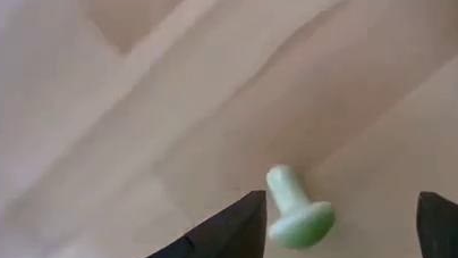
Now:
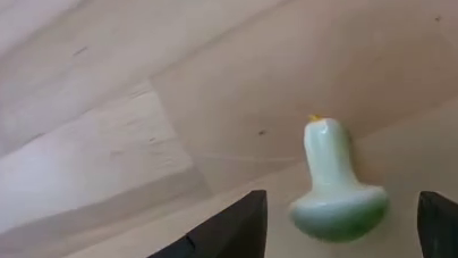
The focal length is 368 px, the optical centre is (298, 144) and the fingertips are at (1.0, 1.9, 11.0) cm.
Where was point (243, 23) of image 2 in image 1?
[208, 116]
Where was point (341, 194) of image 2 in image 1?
[297, 213]
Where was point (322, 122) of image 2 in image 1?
[277, 167]
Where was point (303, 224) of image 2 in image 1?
[277, 240]
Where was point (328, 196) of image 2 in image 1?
[289, 216]
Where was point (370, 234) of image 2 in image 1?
[325, 239]
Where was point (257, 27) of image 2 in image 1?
[219, 116]
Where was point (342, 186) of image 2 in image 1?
[298, 208]
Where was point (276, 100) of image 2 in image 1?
[243, 162]
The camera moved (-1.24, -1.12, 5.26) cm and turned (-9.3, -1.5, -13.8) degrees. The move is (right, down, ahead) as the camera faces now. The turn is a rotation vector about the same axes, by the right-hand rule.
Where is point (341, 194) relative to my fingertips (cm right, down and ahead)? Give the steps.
Same point in image 1: (297, 213)
Lens distortion: small
Corrected for the turn = (297, 213) rotated by (9.3, 1.5, 13.8) degrees = (297, 152)
Parallax in x = 297 - 341 = -44 px
Pixels from centre = 297 - 298 = -1 px
Depth = (focal length * move right - pixels from centre * move ahead) / parallax = (368 * (-1.24) - (-1) * 5.26) / (-44) = (-456.32 - (-5.26)) / (-44) = -451.06 / (-44) = 10.3 cm
Right of the camera = (x - centre x) * depth / focal length = (341 - 298) * 10.3 / 368 = 1.2 cm
Down from the camera = (y - centre y) * depth / focal length = (194 - 144) * 10.3 / 368 = 1.4 cm
Offset = (right, down, depth) - fingertips = (1.2, 1.4, 10.3) - (1.0, 1.9, 11.0) = (0.2, -0.5, -0.7) cm
Is that point where the fingertips would close? yes
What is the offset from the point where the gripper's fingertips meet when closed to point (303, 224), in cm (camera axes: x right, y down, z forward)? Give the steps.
Same point in image 1: (277, 240)
Lens distortion: small
Corrected for the turn = (277, 240) rotated by (9.3, 1.5, 13.8) degrees = (272, 172)
Parallax in y = 172 - 224 = -52 px
Pixels from centre = 172 - 144 = 28 px
Depth = (focal length * move down - pixels from centre * move ahead) / parallax = (368 * (-1.12) - 28 * 5.26) / (-52) = (-412.16 - 147.28) / (-52) = -559.44 / (-52) = 10.8 cm
Right of the camera = (x - centre x) * depth / focal length = (303 - 298) * 10.8 / 368 = 0.1 cm
Down from the camera = (y - centre y) * depth / focal length = (224 - 144) * 10.8 / 368 = 2.3 cm
Offset = (right, down, depth) - fingertips = (0.1, 2.3, 10.8) - (1.0, 1.9, 11.0) = (-0.9, 0.4, -0.2) cm
Is that point where the fingertips would close? yes
